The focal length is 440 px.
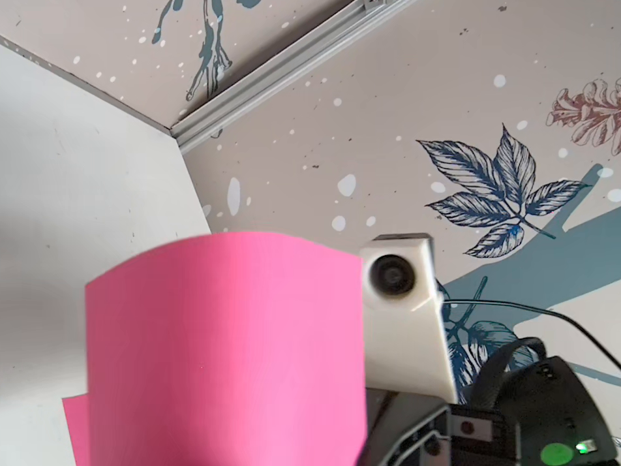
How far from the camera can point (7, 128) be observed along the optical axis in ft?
1.19

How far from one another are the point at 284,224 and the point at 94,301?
2.365ft

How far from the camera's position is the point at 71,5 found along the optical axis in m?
0.49

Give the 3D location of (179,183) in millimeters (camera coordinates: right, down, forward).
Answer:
(-220, -78, 709)

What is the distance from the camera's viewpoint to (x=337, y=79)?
2.658 ft

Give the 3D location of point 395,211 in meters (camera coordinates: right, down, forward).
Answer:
(0.128, -0.030, 0.776)

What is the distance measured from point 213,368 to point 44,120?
456 mm

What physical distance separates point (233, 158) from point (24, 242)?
1.776ft

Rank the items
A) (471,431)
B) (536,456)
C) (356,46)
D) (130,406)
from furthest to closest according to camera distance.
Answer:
(356,46) > (536,456) > (471,431) > (130,406)

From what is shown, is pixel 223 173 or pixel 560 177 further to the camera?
pixel 223 173

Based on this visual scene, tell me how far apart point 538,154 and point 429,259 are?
592 millimetres

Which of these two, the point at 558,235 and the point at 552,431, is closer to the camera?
the point at 552,431

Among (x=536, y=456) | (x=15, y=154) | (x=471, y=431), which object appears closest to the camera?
(x=471, y=431)

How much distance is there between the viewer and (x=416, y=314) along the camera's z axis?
22.3 cm

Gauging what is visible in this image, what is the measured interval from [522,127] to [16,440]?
0.75m

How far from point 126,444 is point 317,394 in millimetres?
40

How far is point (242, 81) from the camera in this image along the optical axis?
808mm

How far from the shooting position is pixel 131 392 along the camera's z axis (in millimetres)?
79

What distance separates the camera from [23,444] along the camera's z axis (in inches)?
9.81

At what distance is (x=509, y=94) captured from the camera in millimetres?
756

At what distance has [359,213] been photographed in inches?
30.94

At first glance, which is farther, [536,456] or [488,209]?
[488,209]

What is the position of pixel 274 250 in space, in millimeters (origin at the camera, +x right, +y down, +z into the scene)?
(-8, 3, 89)
